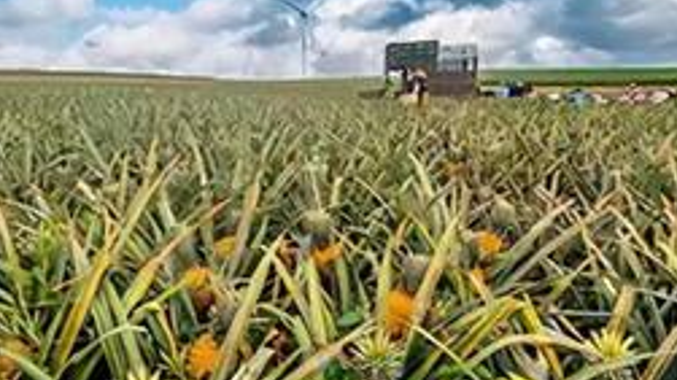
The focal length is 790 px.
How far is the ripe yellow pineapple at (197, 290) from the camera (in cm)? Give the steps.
Opposite edges: (198, 265), (198, 309)
Real span ≈ 8.1 cm
Span in the image = 309 - 265 = 44 px
Depth = focal length · real span / span in the image = 790 · 8.1 / 44 = 145.4 cm
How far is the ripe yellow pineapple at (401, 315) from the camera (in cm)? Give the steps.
Opposite edges: (399, 288), (399, 337)
Real span ≈ 8.1 cm
Span in the image = 337 - 288 = 49 px
Depth = focal length · real span / span in the image = 790 · 8.1 / 49 = 130.6 cm
